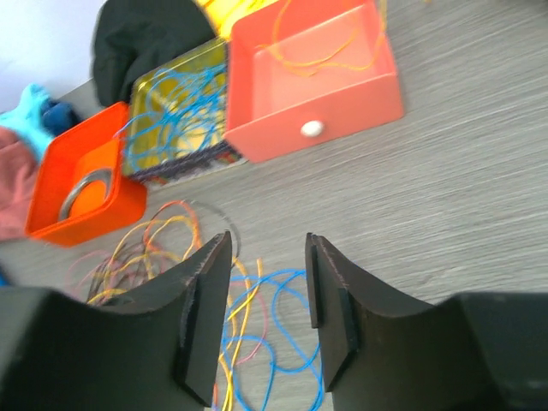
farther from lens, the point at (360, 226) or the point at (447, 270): the point at (360, 226)
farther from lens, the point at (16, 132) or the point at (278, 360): the point at (16, 132)
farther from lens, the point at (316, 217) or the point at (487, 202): the point at (316, 217)
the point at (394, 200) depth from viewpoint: 320 millimetres
